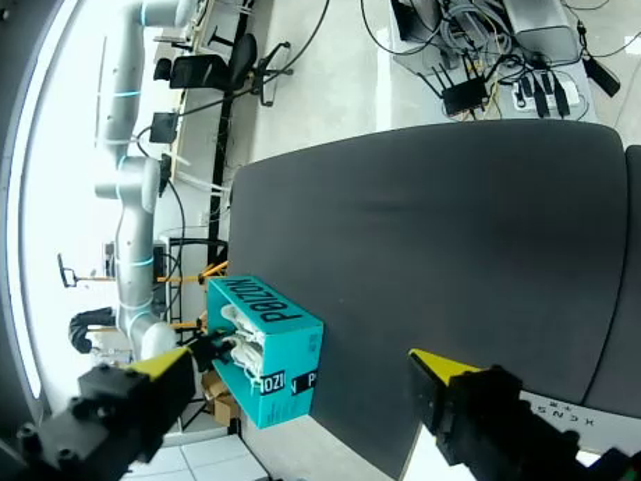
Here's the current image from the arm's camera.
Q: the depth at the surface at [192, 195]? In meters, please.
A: 3.17
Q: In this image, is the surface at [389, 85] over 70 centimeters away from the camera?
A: Yes
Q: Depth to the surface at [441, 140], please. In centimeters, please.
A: 45
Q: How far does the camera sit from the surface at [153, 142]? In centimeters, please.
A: 264
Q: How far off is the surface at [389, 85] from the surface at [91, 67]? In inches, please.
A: 129
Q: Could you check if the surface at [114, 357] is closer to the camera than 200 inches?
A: Yes
